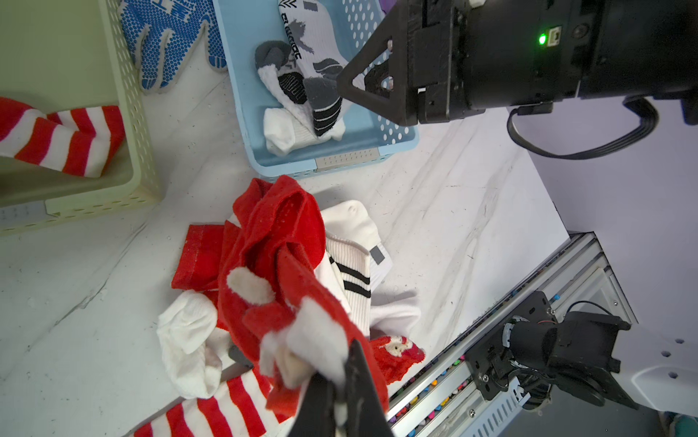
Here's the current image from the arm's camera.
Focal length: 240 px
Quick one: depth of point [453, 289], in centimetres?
39.1 centimetres

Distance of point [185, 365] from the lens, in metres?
0.231 metres

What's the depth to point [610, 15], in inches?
4.2 inches

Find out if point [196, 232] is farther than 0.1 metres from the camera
yes

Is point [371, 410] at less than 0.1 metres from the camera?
yes

